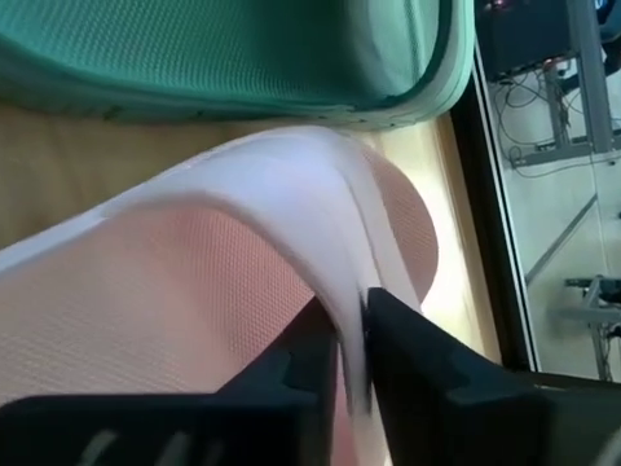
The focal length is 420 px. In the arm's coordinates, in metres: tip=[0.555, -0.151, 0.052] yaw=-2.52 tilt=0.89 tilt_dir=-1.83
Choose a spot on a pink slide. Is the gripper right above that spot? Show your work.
Pink slide: pixel (154, 271)
Spot straight below the gripper: (275, 304)
Offset right in the image ≈ -0.038 m
Offset up in the image ≈ 0.009 m
Image right, in the arm's axes = (cos(yaw), sin(yaw)) = (cos(-2.52), sin(-2.52)) = (-0.813, -0.582)
Image up, in the arm's axes = (-sin(yaw), cos(yaw)) = (0.582, -0.813)
Move = offset right × image right + offset up × image up = -0.038 × (-0.813, -0.582) + 0.009 × (0.582, -0.813) = (0.036, 0.015) m
New position = tip + move = (0.555, -0.151) + (0.036, 0.015) = (0.591, -0.136) m
Length of the move = √(0.036² + 0.015²) = 0.039 m
Lined up (within 0.02 m)? 0.039 ≥ 0.02, so no
